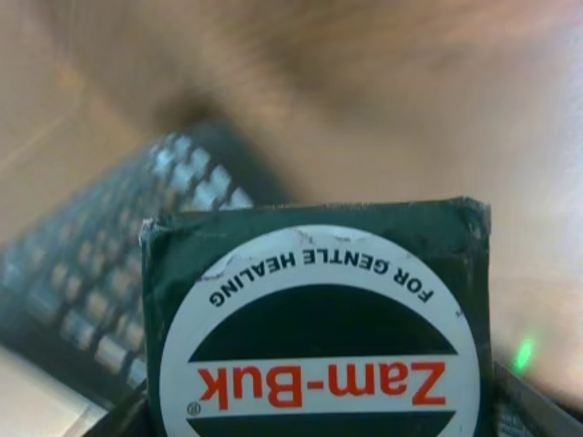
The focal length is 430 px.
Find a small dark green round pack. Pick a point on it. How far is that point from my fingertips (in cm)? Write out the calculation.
Where the fingertips would meet: at (306, 394), depth ≈ 9.5 cm
Small dark green round pack: at (316, 303), depth ≈ 6.8 cm
Ahead = object depth - fingertip depth = 6.8 - 9.5 = -2.7 cm
Right of the fingertips ≈ 0.2 cm
Down from the fingertips ≈ -2.4 cm
Distance = √(ahead² + right² + down²) = √((-2.7)² + 0.2² + (-2.4)²) = 3.6 cm
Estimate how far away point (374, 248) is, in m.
0.068
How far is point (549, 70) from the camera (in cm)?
19.0
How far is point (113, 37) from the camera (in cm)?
46.6
